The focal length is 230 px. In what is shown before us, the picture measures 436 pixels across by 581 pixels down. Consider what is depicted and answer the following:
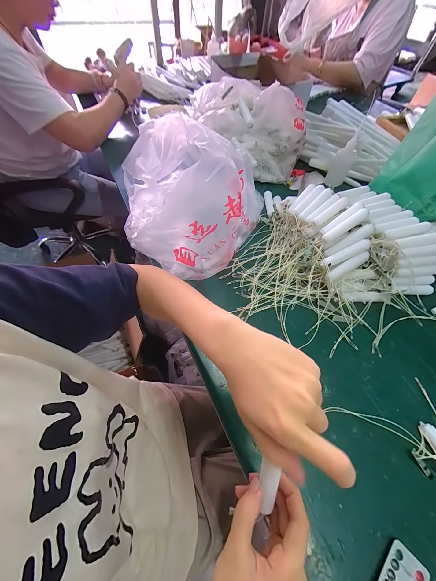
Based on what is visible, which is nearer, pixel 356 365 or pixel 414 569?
pixel 414 569

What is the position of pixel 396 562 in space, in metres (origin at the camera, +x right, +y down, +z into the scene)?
(0.187, 0.285, 0.242)

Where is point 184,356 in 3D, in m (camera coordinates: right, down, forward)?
(-0.152, 0.300, 1.052)

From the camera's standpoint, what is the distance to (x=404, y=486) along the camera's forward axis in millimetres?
283

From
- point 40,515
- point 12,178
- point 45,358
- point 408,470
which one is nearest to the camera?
point 40,515

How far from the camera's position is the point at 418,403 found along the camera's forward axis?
340mm

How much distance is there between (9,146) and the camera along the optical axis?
0.779 m

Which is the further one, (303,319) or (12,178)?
(12,178)

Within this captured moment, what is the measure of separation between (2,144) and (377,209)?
1.132 metres

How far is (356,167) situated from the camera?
2.135 feet

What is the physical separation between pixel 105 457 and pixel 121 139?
36.46 inches

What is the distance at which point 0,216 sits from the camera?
3.058ft

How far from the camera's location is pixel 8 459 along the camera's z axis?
168 mm

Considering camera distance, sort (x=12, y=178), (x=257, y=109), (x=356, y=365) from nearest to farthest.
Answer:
(x=356, y=365) < (x=257, y=109) < (x=12, y=178)

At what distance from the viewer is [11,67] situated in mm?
593

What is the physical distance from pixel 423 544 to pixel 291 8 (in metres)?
0.764

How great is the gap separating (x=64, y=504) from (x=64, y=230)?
45.49 inches

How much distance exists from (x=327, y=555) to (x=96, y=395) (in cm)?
30.9

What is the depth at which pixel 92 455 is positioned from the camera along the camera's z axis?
0.254m

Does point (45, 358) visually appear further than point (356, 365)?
No

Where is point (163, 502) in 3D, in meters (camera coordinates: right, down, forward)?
(-0.097, 0.379, 0.412)

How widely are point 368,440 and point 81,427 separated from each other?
0.356m

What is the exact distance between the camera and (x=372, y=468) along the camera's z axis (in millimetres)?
293
